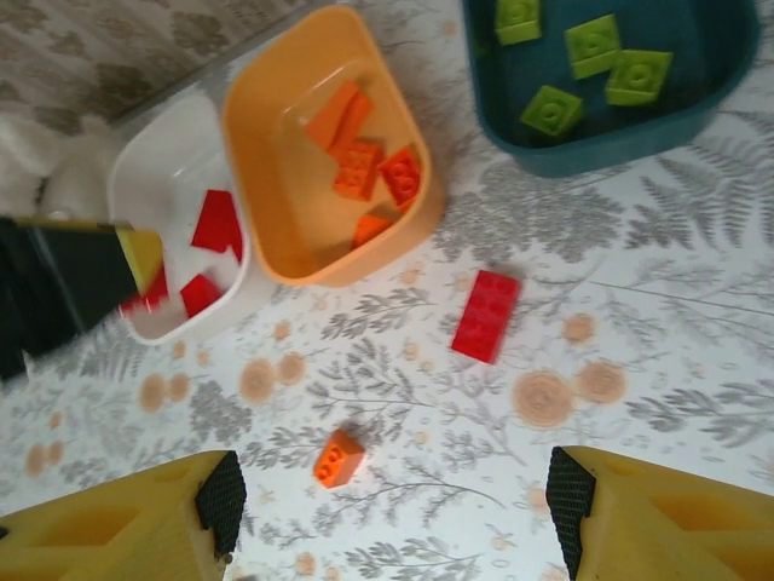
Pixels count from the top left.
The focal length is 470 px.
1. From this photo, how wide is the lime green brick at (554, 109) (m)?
Something like 0.037m.
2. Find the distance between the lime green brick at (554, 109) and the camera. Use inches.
Approximately 13.6in.
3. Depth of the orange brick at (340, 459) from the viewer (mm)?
The camera is 358mm from the orange brick at (340, 459).
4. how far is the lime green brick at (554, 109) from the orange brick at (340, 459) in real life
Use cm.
Looks like 30.6cm.
